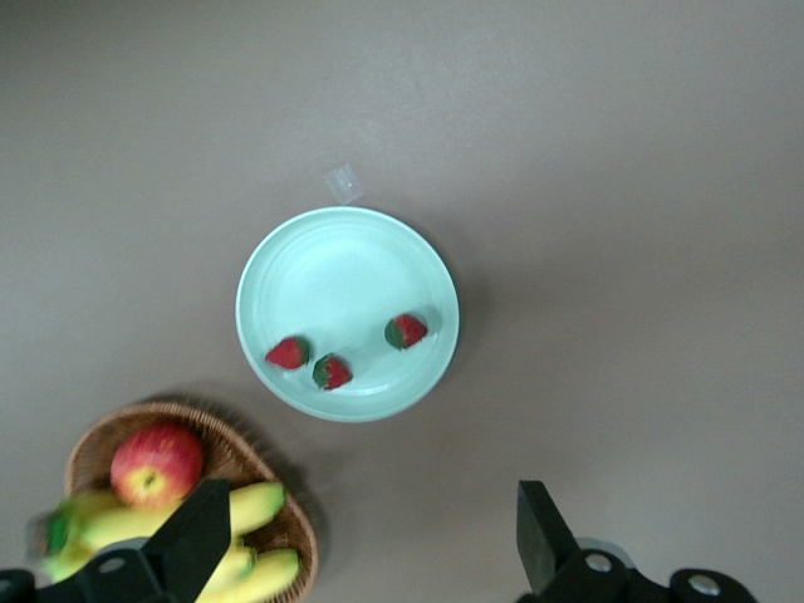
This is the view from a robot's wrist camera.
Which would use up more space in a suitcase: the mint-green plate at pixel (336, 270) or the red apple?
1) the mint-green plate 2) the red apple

1)

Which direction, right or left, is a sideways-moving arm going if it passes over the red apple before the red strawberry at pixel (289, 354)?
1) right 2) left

1)

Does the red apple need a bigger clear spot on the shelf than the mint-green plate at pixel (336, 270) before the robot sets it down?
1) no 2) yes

1)

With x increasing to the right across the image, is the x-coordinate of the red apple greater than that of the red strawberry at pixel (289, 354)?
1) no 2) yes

1)

